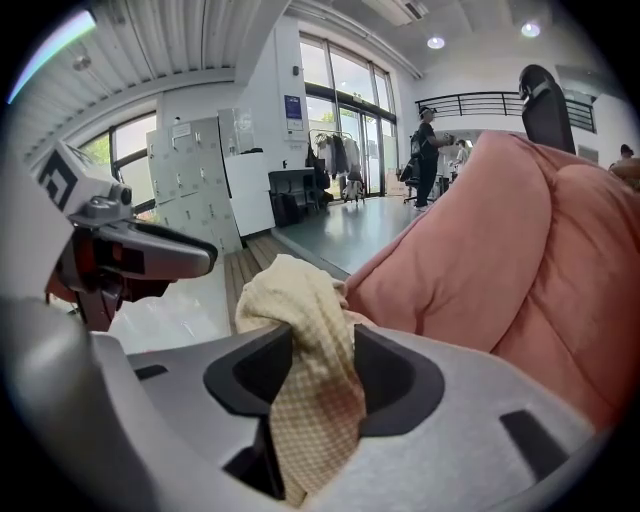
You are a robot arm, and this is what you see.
Prompt: Tell me the distance from the viewpoint to the spot at (323, 195).
1) 5.2 metres
2) 2.8 metres
Response: 2

Prompt: Tell me the distance from the viewpoint to the spot at (188, 225).
1) 1.5 metres
2) 3.1 metres
Response: 1

Prompt: Tell me the distance from the viewpoint to the spot at (191, 254).
1) 0.2 metres
2) 0.1 metres
Response: 2

Prompt: Tell me the distance from the viewpoint to the spot at (263, 194).
1) 2.8 metres
2) 1.9 metres
Response: 2

Prompt: Tell me the distance from the viewpoint to the spot at (354, 233).
1) 1.0 metres
2) 1.5 metres
3) 0.6 metres
Response: 2

